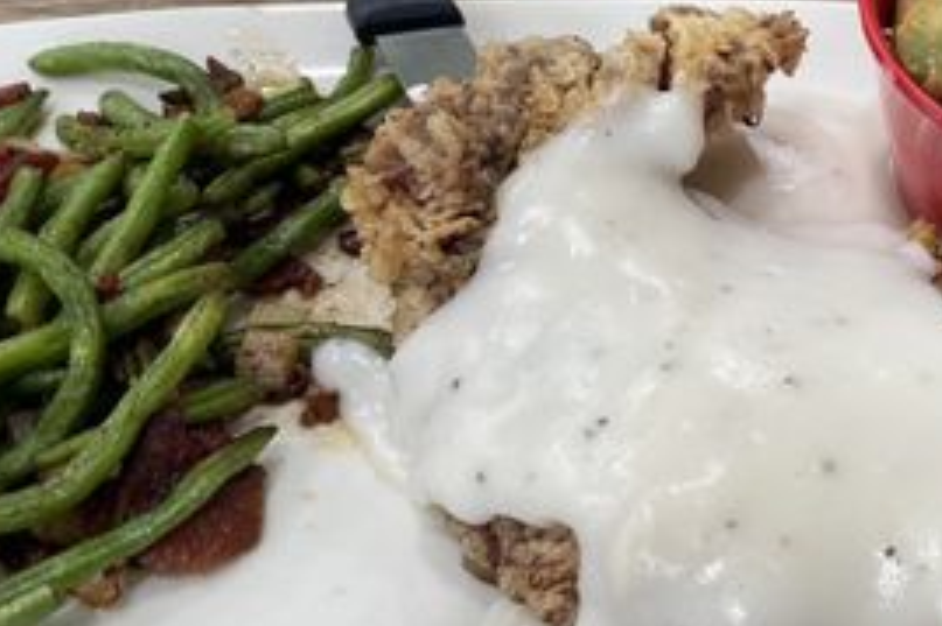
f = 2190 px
Looking through the camera, the bacon piece at (162, 477) is about 38 cm away.
The distance from the camera to the green bean at (78, 466) is 37 cm.
The camera is separated from pixel (201, 487) by 37 cm.
Seen from the camera, pixel (372, 564) lies at a depth of 37 cm.
The depth of pixel (481, 529) is 36 cm.
